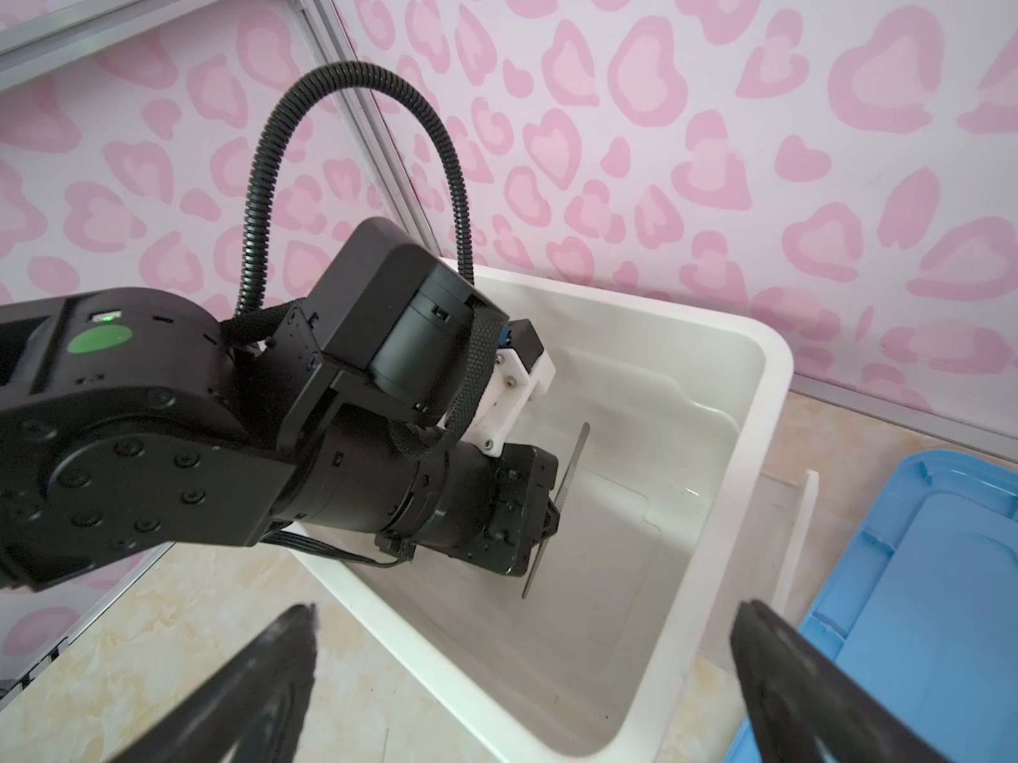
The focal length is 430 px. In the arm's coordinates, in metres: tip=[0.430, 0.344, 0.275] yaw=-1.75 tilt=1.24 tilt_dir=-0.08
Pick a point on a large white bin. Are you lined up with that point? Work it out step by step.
Large white bin: at (651, 507)
Going straight down, the gripper lands at: (629, 749)
Gap right in the image ≈ 0.046 m
Gap up in the image ≈ 0.153 m
Image right, in the arm's axes = (cos(yaw), sin(yaw)) = (cos(-1.75), sin(-1.75)) = (-0.178, -0.984)
Image up, in the arm's axes = (-sin(yaw), cos(yaw)) = (0.984, -0.178)
Move = gap right × image right + gap up × image up = 0.046 × (-0.178, -0.984) + 0.153 × (0.984, -0.178) = (0.142, -0.072) m
New position = tip + move = (0.430, 0.344) + (0.142, -0.072) = (0.572, 0.272) m
Length of the move = √(0.142² + (-0.072)²) = 0.159 m
Lined up (within 0.02 m)? 0.159 ≥ 0.02, so no
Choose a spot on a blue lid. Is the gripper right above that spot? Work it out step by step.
Blue lid: at (982, 584)
Going straight down, the gripper lands at: (629, 749)
Gap right in the image ≈ 0.241 m
Gap up in the image ≈ 0.072 m
Image right, in the arm's axes = (cos(yaw), sin(yaw)) = (cos(-1.75), sin(-1.75)) = (-0.178, -0.984)
Image up, in the arm's axes = (-sin(yaw), cos(yaw)) = (0.984, -0.178)
Move = gap right × image right + gap up × image up = 0.241 × (-0.178, -0.984) + 0.072 × (0.984, -0.178) = (0.028, -0.250) m
New position = tip + move = (0.430, 0.344) + (0.028, -0.250) = (0.458, 0.094) m
Length of the move = √(0.028² + (-0.250)²) = 0.252 m
Lined up (within 0.02 m)? 0.252 ≥ 0.02, so no
